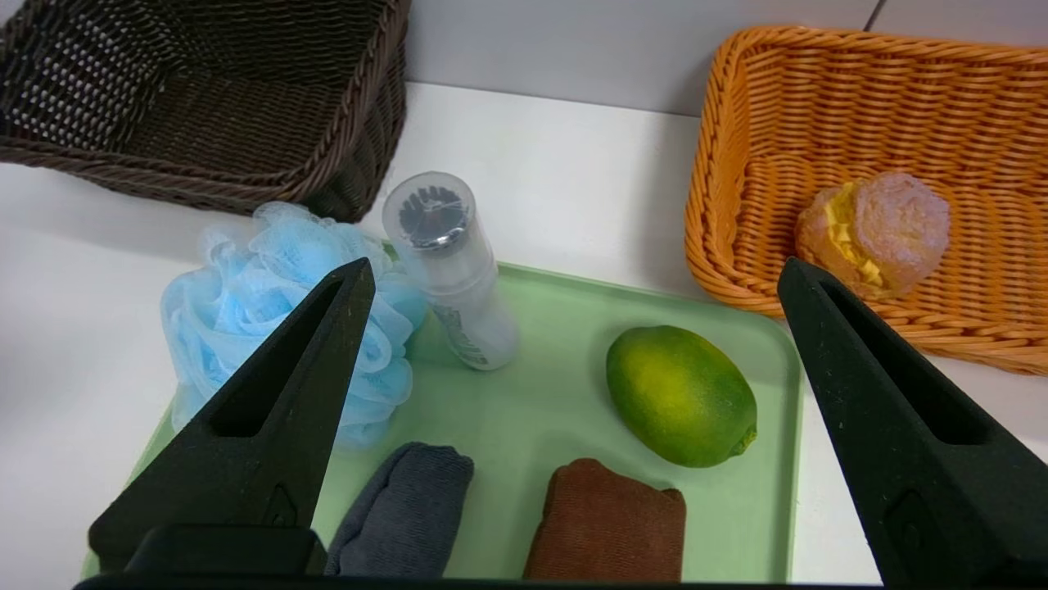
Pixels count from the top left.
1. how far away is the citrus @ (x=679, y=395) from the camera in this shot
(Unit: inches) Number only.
10.4
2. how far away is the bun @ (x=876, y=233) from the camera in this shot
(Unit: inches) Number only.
11.2
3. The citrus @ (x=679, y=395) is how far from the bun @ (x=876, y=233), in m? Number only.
0.140
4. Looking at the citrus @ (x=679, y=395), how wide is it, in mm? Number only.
87
